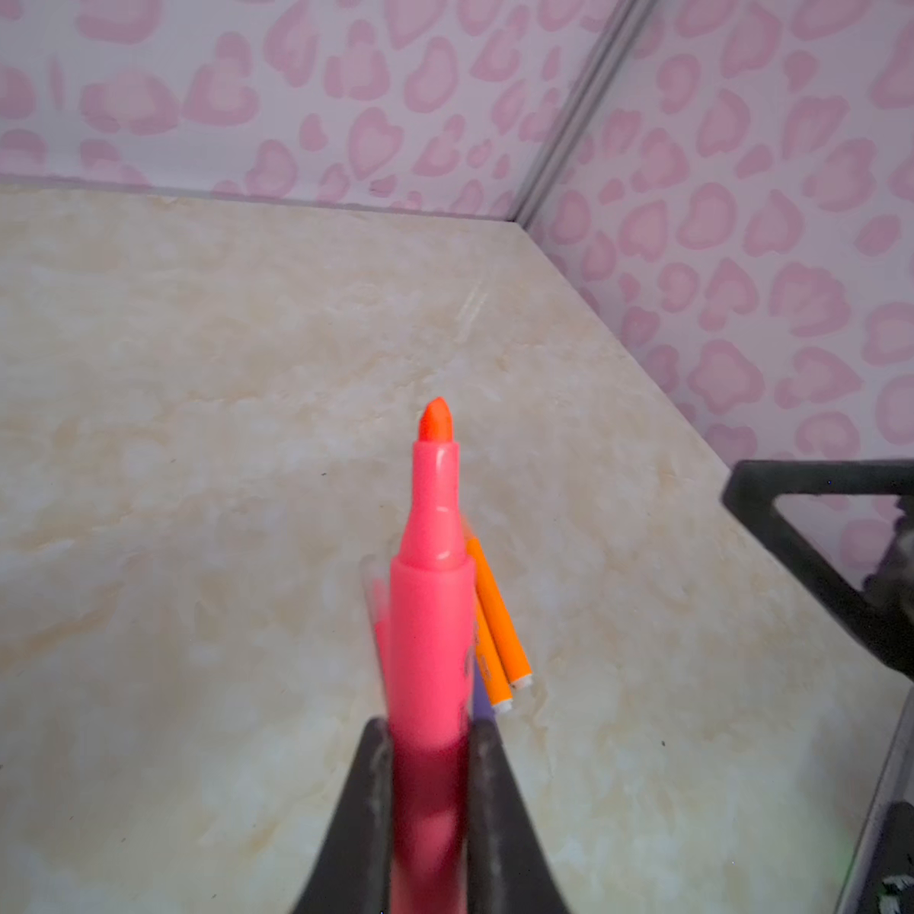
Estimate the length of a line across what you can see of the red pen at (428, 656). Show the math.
Physical size ≈ 1.4 cm
Opposite edges: (389, 655), (471, 658)
Size in the image = sqrt((471 - 389)^2 + (658 - 655)^2) = 82 px
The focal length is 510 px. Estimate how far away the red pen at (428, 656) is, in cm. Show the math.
Depth = focal length * physical size / size in the image = 510 * 1.4 / 82 = 8.7 cm
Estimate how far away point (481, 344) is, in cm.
54.7
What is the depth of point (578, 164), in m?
0.747
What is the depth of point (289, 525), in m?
0.334
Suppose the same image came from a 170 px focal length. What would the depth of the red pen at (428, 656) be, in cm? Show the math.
Depth = focal length * physical size / size in the image = 170 * 1.4 / 82 = 2.9 cm
